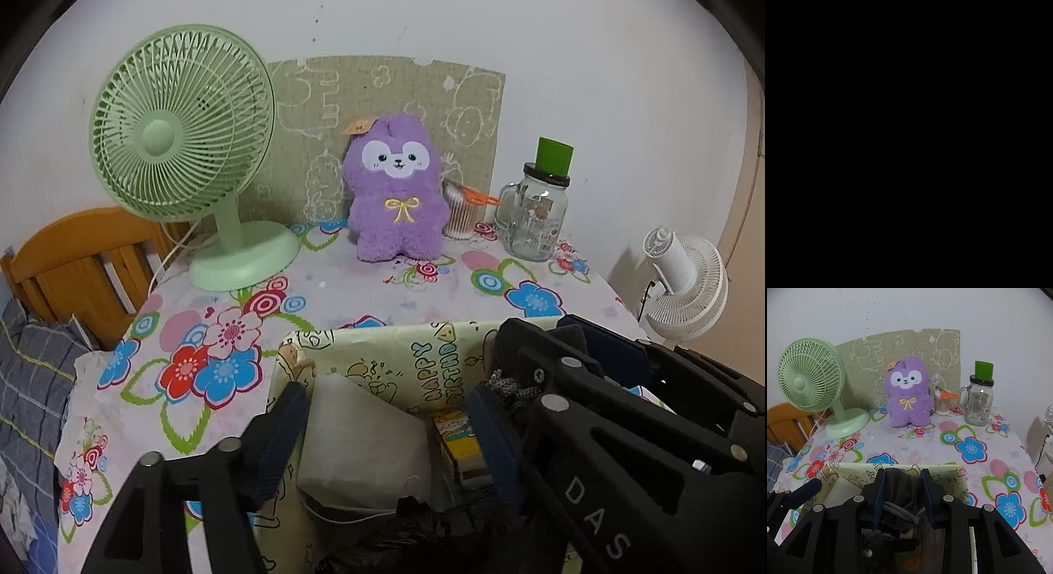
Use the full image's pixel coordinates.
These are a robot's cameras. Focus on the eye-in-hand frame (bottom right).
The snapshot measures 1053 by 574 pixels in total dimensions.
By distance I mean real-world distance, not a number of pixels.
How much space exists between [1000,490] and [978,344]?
44.0cm

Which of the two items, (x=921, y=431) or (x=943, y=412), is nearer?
(x=921, y=431)

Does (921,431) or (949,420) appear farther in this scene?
(949,420)

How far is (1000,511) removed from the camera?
0.170 meters

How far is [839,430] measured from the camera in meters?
0.391

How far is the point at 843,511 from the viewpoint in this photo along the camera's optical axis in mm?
61

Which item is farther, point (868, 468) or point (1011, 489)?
point (1011, 489)

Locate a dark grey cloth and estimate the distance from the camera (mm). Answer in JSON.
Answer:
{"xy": [902, 495], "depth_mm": 104}

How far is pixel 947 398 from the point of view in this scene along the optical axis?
1.197 feet

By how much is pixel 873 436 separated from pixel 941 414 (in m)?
0.226

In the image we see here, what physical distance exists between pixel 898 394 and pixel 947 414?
177mm

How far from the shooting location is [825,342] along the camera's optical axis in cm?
21.0

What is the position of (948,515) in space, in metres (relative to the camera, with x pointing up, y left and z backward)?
(-0.049, -0.023, -0.066)

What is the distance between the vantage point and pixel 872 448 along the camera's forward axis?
33.8 cm

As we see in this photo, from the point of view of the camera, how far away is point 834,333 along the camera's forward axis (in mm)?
344

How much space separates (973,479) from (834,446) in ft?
1.231

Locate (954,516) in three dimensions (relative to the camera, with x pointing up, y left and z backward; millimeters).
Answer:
(-46, -25, -60)

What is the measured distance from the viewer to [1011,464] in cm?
24.6
